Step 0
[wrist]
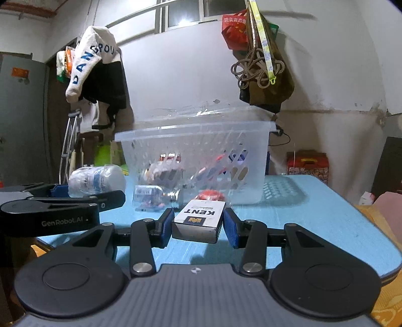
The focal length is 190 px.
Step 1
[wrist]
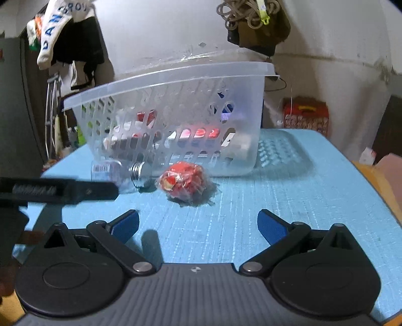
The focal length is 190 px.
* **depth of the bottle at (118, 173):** 21cm
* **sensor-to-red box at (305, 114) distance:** 84cm
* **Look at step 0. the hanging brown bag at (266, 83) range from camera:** 74cm
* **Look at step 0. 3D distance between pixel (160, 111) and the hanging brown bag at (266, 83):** 73cm
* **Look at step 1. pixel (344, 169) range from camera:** 20cm
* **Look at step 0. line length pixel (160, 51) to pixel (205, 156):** 122cm
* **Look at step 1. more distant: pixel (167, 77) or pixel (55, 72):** pixel (55, 72)
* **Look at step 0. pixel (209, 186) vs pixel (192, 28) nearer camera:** pixel (209, 186)
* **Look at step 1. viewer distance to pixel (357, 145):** 84cm
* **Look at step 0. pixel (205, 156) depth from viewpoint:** 28cm
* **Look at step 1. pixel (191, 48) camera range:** 88cm
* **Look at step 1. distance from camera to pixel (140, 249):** 14cm
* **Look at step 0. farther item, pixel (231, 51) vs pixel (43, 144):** pixel (43, 144)
